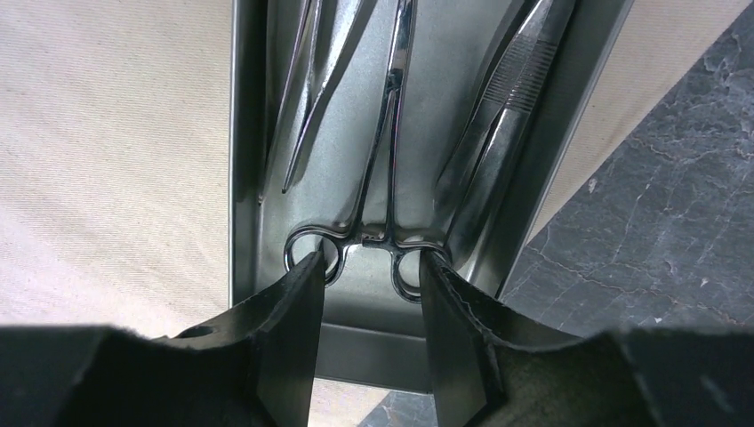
To be in line with the thin steel at pixel x=354, y=235, the fingertips should slide 0.6 cm left.
Distance from the fingertips to the tray at pixel x=372, y=353: 4.0 cm.
Relative to the camera, the thin steel at pixel x=354, y=235 sits at a depth of 14.7 cm.
